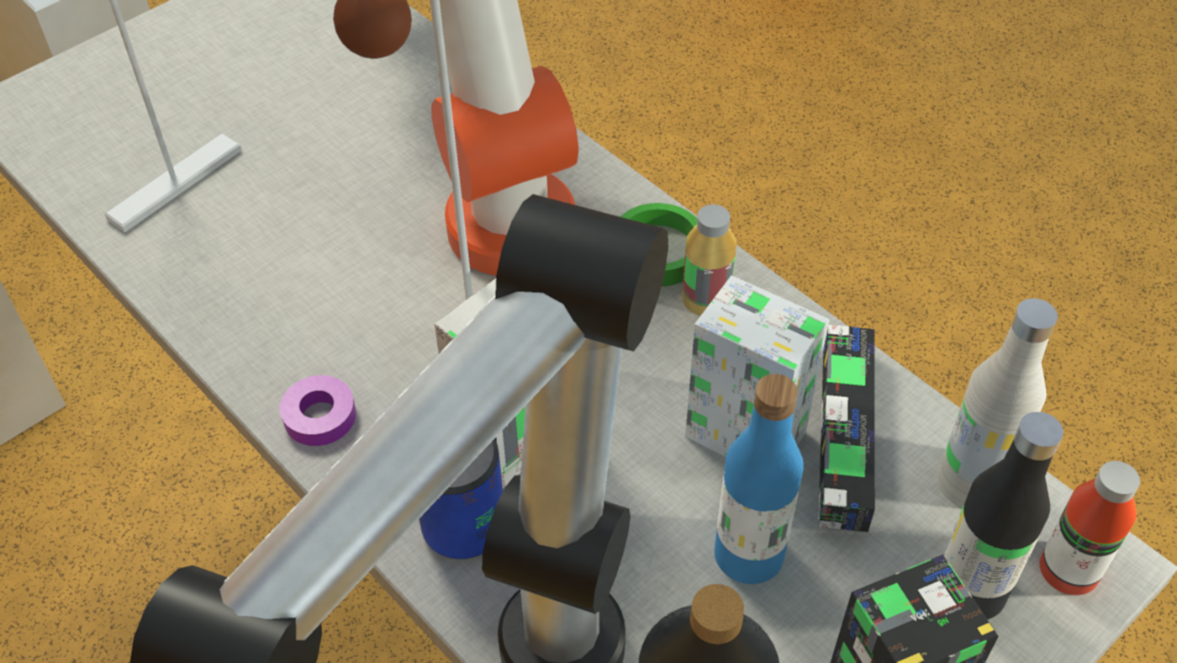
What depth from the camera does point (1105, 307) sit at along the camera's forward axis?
2.44 metres

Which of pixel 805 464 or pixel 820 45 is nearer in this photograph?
pixel 805 464

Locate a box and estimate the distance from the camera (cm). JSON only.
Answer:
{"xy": [847, 430], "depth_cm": 116.9}

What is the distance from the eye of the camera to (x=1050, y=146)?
8.908 ft

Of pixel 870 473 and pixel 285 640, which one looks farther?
pixel 870 473

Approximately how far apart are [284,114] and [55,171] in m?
0.25

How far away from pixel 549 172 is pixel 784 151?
151.8 centimetres

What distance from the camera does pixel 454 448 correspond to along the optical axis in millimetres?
783

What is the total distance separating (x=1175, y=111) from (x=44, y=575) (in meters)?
2.36

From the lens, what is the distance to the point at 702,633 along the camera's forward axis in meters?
0.76

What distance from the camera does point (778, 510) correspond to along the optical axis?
102.9 centimetres

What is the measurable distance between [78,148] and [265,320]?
0.35 meters

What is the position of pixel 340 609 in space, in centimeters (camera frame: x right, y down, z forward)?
(-38.6, 43.2, 206.0)

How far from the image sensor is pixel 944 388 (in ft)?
7.63

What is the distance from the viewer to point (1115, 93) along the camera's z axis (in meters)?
2.82

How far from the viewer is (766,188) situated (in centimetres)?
264.5

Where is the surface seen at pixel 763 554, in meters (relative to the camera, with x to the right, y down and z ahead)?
(0.142, 0.181, 1.078)

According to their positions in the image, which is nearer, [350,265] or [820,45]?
[350,265]
